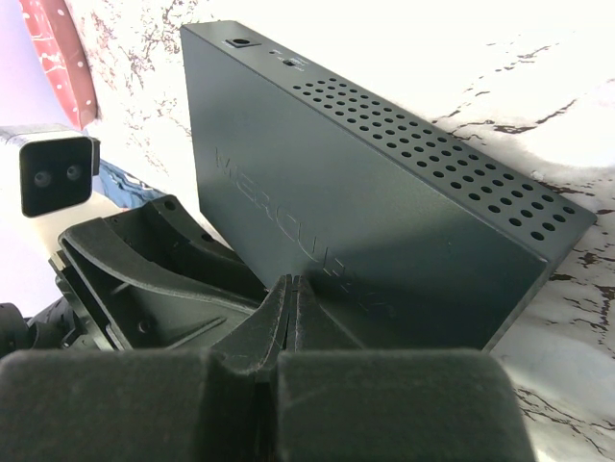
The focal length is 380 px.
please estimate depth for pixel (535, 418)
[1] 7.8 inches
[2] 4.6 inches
2
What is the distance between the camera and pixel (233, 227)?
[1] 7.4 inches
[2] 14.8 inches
1
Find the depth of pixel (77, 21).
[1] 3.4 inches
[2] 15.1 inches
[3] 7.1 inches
2
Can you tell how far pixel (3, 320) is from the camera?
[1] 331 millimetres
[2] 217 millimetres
2
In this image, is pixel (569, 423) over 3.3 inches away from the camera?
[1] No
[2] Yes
2
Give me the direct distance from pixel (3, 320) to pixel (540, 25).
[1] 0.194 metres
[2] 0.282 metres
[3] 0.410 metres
2
